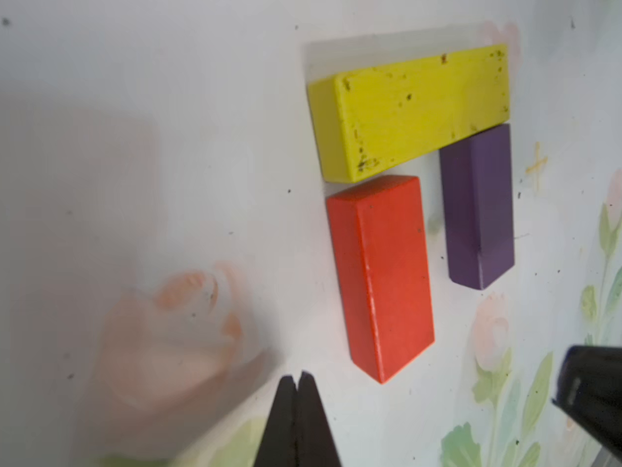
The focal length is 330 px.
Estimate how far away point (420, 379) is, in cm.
14.7
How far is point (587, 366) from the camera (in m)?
0.093
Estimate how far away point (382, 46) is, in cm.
11.5
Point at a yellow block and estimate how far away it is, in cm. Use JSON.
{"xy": [387, 112], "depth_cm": 9.9}
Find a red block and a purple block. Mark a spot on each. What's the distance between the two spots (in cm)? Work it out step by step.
Red block: pixel (375, 213), depth ≈ 9.9 cm
Purple block: pixel (473, 160), depth ≈ 12.7 cm
Difference across the image ≈ 4.8 cm
Depth difference = 12.7 - 9.9 = 2.8 cm
Distance = sqrt(difference across the image^2 + depth difference^2) = sqrt(4.8^2 + 2.8^2) = 5.6 cm
